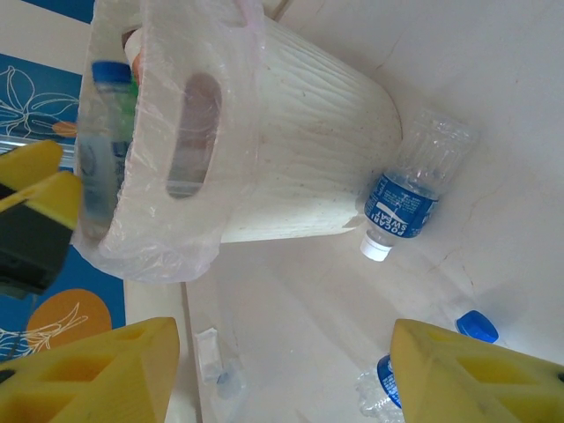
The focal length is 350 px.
Measuring in pixels up from the bottom edge of the photo, is the bottle at (400, 204) at a lesser height than the blue cap at (472, 325)? Answer: no
Would cropping away the left half of this picture keep the bottle at (400, 204) in view? Answer: yes
